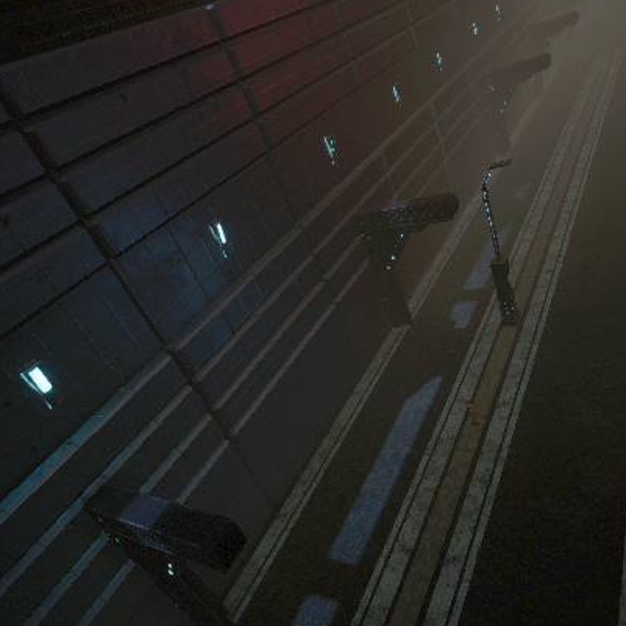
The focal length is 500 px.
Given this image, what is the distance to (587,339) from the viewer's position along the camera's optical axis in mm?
14973

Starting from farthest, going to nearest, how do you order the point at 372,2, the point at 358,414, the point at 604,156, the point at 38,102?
the point at 604,156 → the point at 372,2 → the point at 358,414 → the point at 38,102

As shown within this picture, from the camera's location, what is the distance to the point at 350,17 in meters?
17.9

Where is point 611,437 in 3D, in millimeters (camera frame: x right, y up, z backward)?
(7422, -3111, -11832)

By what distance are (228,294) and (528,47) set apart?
36402mm

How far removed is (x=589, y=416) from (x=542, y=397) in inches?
55.0

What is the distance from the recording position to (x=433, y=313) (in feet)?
64.2

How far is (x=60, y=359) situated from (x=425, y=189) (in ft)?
57.1

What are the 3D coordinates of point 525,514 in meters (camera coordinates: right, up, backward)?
(4.94, -4.68, -11.09)

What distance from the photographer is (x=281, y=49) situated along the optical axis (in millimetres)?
14850

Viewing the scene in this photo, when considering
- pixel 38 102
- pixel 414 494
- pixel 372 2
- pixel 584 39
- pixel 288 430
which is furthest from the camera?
pixel 584 39

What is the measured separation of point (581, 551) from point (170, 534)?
27.0ft

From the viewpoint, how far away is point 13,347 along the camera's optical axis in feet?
29.8

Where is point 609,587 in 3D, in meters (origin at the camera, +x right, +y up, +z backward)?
(5.79, -5.35, -9.15)

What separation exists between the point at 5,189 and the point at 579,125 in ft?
105

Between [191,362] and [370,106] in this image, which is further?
[370,106]

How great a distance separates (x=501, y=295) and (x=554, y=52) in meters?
42.3

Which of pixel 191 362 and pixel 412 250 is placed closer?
pixel 191 362

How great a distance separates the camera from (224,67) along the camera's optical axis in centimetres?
1303

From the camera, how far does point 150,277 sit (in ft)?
37.2

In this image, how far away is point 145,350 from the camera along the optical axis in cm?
1116

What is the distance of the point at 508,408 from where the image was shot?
549 inches

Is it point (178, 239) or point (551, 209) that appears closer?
point (178, 239)
